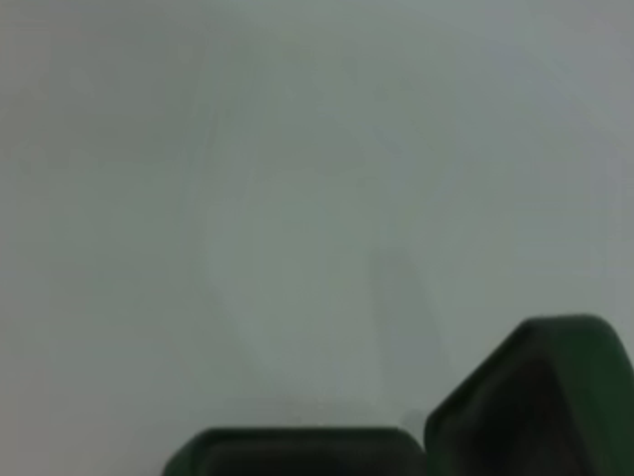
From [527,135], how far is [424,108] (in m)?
0.042

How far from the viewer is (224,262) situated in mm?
264

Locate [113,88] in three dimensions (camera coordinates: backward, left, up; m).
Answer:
(-0.271, 0.050, 0.037)

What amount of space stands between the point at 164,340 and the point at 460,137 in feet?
0.436

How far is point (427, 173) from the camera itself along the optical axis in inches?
12.67

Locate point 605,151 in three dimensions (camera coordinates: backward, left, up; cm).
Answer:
(-37.7, -9.8, 2.9)

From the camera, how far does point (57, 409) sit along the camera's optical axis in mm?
224

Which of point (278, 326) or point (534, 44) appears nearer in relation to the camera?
point (278, 326)

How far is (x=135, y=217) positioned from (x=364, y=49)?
0.360 feet

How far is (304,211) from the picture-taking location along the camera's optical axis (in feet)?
0.945

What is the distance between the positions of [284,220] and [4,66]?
78 millimetres

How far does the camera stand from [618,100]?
396 mm

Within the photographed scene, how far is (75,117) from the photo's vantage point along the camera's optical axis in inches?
10.23

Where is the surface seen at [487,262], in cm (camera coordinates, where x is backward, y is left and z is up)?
(-31.7, -4.9, -0.7)

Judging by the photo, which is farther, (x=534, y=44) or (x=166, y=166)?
(x=534, y=44)

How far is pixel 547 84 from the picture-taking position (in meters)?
0.378

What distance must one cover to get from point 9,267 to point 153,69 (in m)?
0.074

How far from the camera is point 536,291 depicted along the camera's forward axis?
12.68 inches

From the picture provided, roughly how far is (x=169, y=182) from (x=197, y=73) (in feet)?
0.124

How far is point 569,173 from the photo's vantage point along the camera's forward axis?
1.182 ft

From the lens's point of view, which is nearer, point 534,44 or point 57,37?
point 57,37
